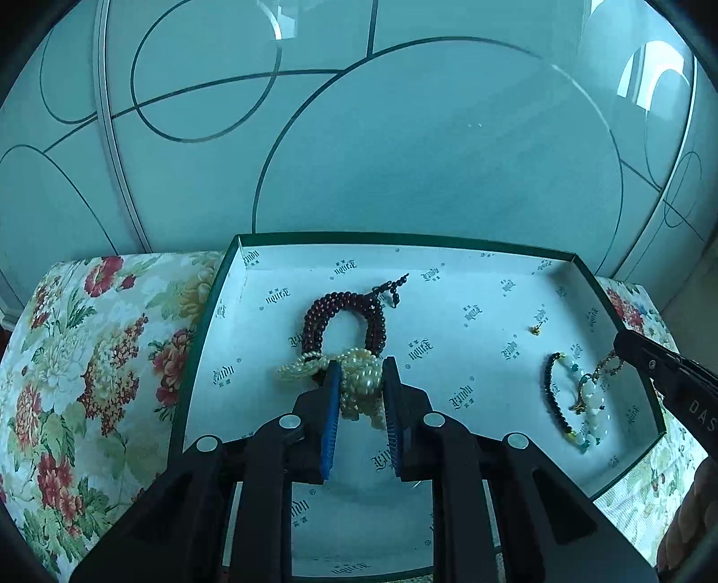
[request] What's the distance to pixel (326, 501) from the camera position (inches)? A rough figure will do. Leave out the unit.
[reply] 4
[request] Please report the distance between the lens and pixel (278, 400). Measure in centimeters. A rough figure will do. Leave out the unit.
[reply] 15
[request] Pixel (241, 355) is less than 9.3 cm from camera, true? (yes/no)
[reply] no
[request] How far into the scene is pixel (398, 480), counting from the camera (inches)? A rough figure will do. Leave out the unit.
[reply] 5
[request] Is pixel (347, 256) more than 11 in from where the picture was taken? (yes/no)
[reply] no
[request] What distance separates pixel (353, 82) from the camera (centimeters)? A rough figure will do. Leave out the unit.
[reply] 17
